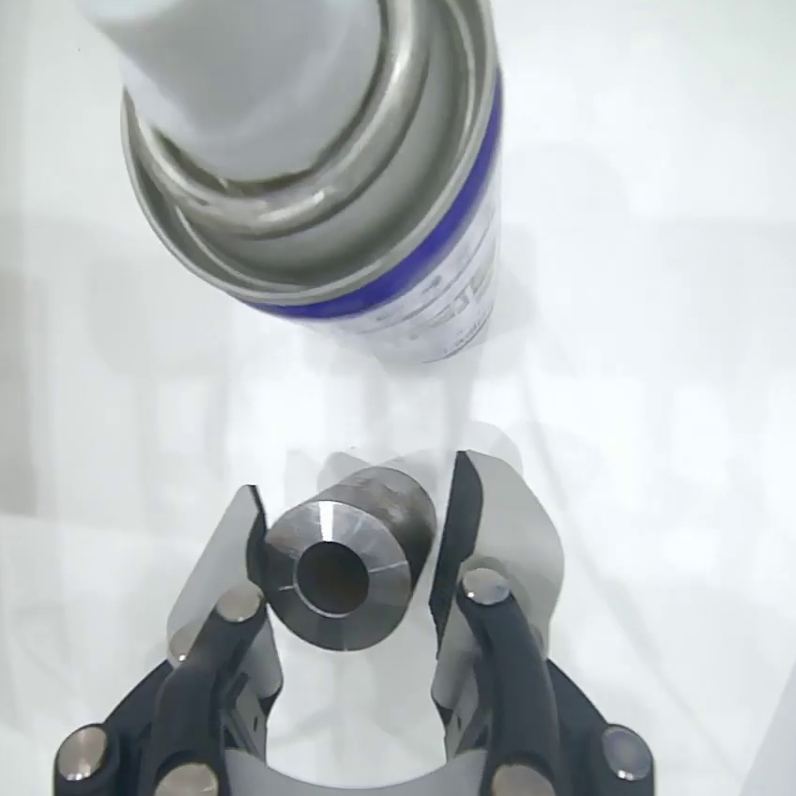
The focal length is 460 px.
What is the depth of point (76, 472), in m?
0.19
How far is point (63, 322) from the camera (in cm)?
17.4
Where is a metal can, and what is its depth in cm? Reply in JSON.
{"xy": [375, 246], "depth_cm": 4.8}
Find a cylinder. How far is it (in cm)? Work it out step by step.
Location: (346, 556)
Opposite edges: (317, 494), (394, 629)
Size in the image = √((394 - 317)² + (629 - 494)²) = 155 px
Actual size ≈ 3.4 cm
Distance = focal length · actual size / size in the image = 460 · 3.4 / 155 = 10.1 cm
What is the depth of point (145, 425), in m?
0.17
